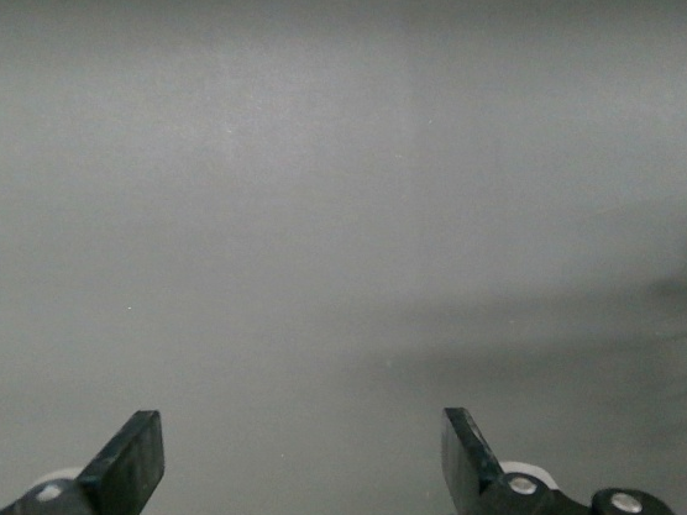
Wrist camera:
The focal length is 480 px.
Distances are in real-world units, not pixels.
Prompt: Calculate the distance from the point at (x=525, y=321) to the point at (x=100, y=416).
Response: 54.9 centimetres

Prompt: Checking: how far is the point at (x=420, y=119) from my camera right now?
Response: 55.1 centimetres

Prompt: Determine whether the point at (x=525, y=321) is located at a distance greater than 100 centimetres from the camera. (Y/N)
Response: N

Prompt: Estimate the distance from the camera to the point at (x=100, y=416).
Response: 60.6 centimetres

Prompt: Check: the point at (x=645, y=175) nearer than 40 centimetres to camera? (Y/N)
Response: N

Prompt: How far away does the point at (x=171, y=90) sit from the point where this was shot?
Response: 55.2 centimetres

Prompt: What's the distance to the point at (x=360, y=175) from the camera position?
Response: 56.1 centimetres

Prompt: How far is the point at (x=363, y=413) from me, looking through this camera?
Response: 59.9 centimetres

